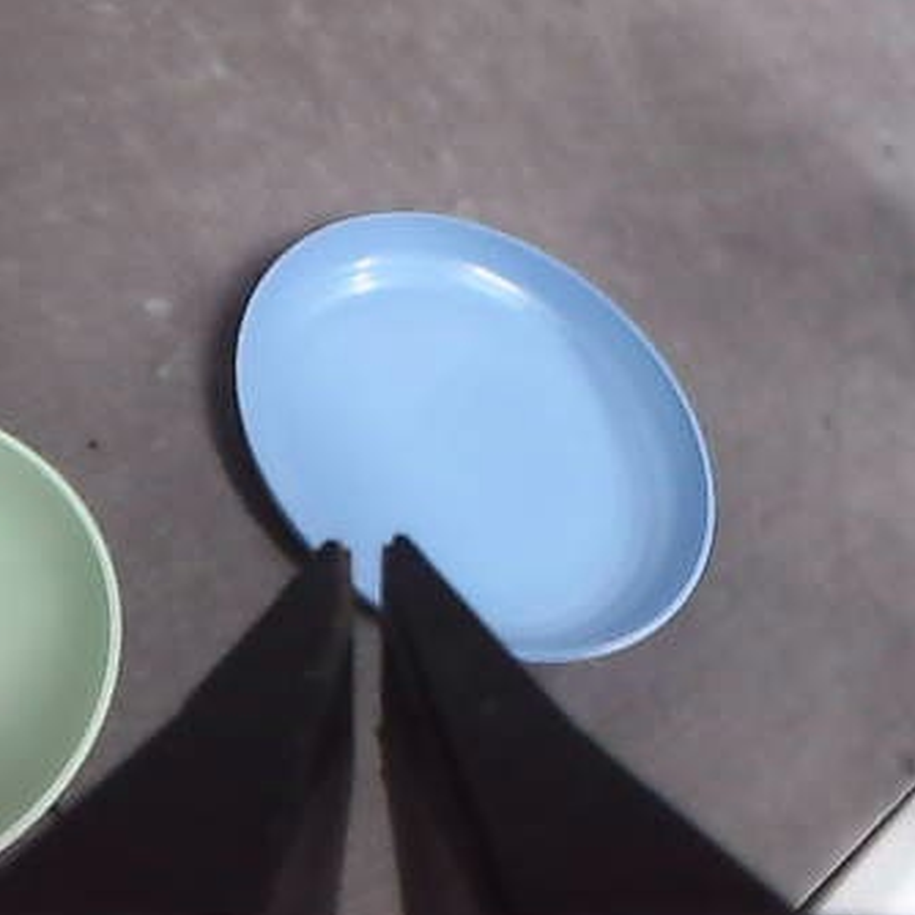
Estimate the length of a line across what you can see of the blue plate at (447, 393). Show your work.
True size: about 19.9 cm
Edge pixels: (286, 255), (664, 617)
Apparent size = sqrt((664 - 286)^2 + (617 - 255)^2) = 523 px
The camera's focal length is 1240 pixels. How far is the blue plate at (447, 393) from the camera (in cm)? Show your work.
Distance = focal length * true size / apparent size = 1240 * 19.9 / 523 = 47.2 cm
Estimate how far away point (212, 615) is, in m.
0.415
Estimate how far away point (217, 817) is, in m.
0.076
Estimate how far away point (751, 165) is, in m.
0.714
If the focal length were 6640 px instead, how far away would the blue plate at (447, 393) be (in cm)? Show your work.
Distance = focal length * true size / apparent size = 6640 * 19.9 / 523 = 252.7 cm
